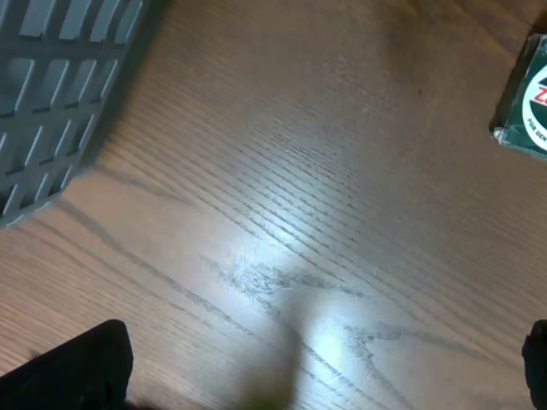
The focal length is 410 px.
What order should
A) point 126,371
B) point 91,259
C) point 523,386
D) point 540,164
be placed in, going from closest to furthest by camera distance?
point 126,371 < point 540,164 < point 523,386 < point 91,259

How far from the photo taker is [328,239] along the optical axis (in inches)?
11.53

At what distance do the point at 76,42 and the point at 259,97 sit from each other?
113 millimetres

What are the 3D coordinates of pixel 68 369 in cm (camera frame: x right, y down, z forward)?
(-3.8, 3.1, 8.2)

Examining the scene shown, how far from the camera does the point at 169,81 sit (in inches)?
11.48

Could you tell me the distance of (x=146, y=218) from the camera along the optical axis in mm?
325

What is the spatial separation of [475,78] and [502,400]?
0.240 metres

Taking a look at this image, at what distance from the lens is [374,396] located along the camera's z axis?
1.045ft

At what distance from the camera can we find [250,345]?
0.334 meters

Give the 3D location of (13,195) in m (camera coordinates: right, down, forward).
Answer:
(-0.138, -0.005, 0.235)

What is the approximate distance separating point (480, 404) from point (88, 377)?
0.311 m

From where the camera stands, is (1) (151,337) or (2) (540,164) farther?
(1) (151,337)

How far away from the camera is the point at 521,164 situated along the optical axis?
246 millimetres

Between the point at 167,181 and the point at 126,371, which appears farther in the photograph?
the point at 167,181

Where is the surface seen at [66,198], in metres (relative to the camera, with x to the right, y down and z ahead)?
(-0.160, -0.006, 0.338)

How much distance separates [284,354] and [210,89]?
20.9cm

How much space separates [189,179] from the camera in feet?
1.010

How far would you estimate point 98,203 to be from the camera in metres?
0.333

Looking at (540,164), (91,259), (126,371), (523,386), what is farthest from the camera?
(91,259)

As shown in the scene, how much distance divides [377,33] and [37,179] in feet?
0.716

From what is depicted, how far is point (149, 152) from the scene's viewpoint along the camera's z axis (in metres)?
0.310

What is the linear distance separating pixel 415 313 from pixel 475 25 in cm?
19.9

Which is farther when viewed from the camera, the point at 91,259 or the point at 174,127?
the point at 91,259
